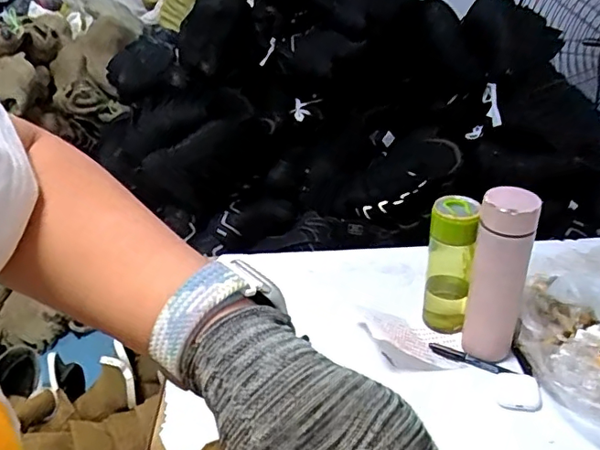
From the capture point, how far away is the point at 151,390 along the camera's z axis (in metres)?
1.583

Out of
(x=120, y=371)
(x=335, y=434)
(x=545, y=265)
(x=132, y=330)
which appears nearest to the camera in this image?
(x=335, y=434)

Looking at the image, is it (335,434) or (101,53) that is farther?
(101,53)

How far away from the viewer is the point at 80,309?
0.966ft

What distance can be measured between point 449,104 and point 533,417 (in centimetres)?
139.7

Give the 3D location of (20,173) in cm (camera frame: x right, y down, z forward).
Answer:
(-14.6, -2.7, 29.4)

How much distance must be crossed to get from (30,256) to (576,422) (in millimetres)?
594

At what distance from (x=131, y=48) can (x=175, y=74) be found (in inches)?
10.35

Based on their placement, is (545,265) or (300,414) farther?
(545,265)

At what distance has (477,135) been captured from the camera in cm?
184.5

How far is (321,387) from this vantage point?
21.7 cm

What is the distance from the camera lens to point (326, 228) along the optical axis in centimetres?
161.9

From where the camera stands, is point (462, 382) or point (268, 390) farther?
point (462, 382)

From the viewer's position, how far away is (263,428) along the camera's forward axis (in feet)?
0.685

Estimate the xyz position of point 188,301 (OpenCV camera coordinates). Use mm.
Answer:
(-50, 35, 250)

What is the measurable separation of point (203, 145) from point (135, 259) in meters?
1.586

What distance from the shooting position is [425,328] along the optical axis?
2.546ft

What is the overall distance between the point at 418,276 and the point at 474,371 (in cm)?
20.6

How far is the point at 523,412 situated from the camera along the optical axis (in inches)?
24.67

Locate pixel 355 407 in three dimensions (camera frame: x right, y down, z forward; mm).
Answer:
(22, 72, 212)

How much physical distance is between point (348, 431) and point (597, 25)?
1.241m

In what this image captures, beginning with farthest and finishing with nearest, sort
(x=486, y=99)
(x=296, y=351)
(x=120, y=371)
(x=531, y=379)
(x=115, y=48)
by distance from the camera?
(x=115, y=48) > (x=486, y=99) > (x=120, y=371) > (x=531, y=379) > (x=296, y=351)

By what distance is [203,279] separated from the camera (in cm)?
25.6
